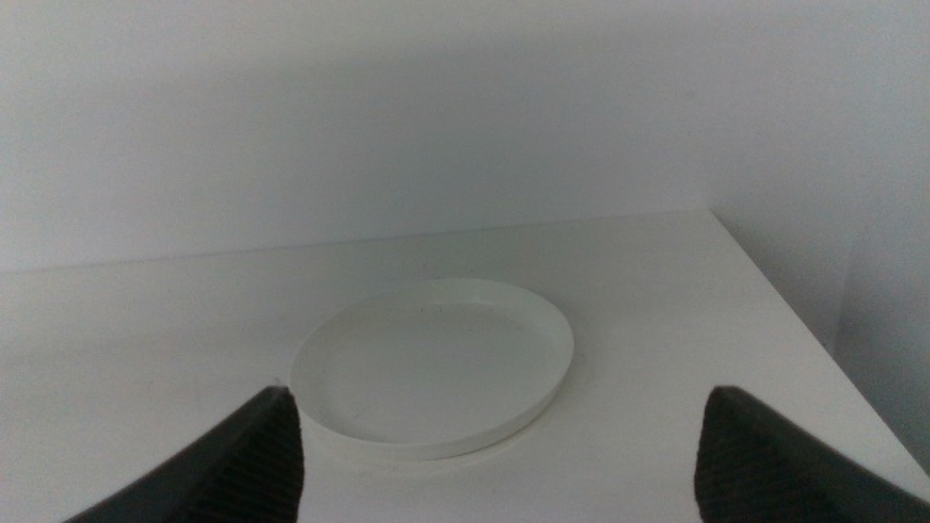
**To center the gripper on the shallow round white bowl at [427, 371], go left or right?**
left

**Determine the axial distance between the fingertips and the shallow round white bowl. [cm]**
about 28.9 centimetres

